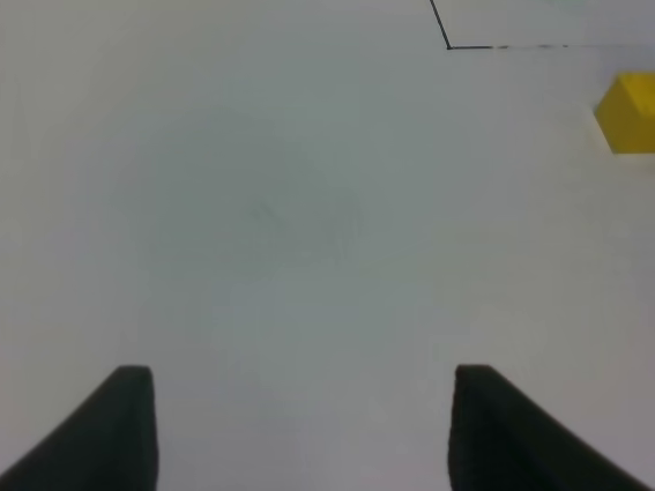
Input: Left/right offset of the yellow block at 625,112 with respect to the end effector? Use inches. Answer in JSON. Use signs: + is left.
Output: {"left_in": -8.7}
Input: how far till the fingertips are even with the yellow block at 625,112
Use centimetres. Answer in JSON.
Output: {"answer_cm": 35.8}
